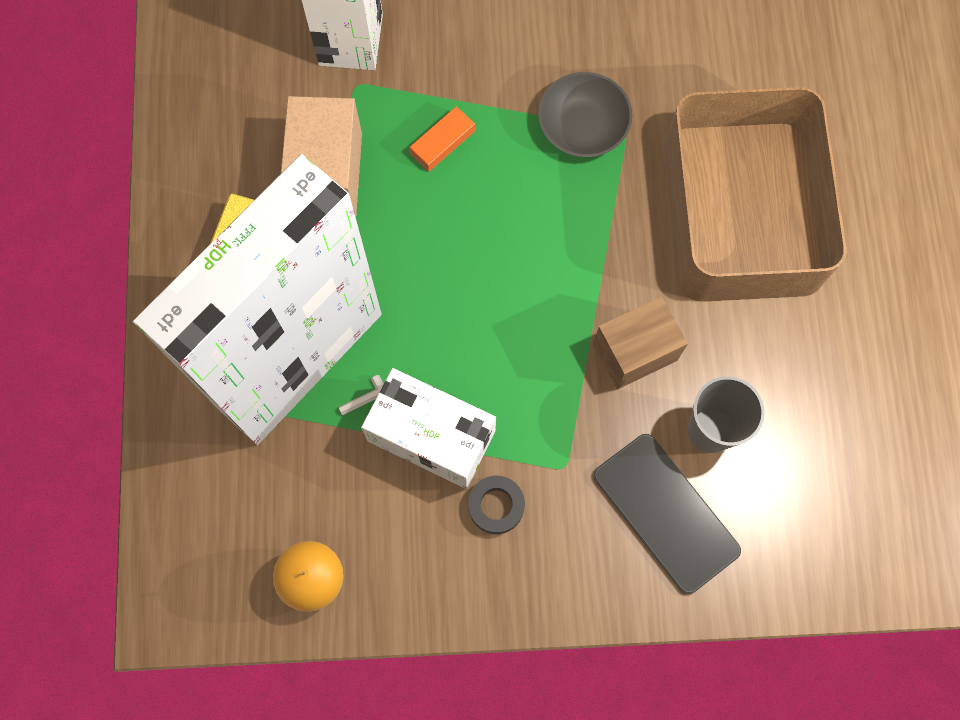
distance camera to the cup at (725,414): 1.18m
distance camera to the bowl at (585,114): 1.28m
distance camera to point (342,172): 1.17m
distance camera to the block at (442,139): 1.25m
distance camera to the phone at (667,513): 1.15m
